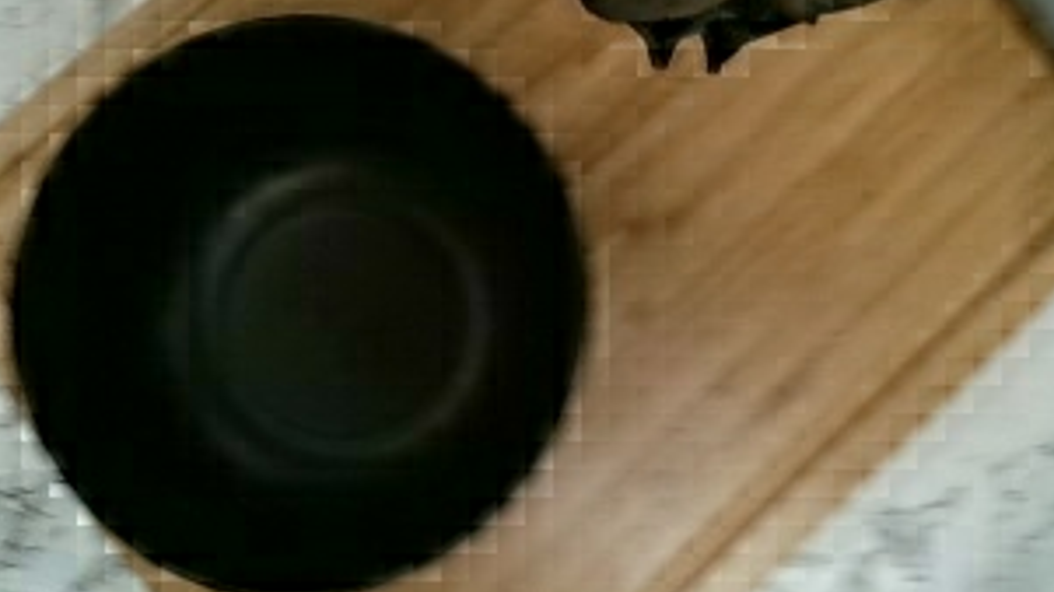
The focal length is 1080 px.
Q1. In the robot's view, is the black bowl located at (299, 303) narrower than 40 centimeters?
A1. Yes.

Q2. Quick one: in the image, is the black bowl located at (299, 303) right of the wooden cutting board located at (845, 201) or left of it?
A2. left

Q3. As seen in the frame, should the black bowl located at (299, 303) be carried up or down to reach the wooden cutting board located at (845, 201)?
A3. up

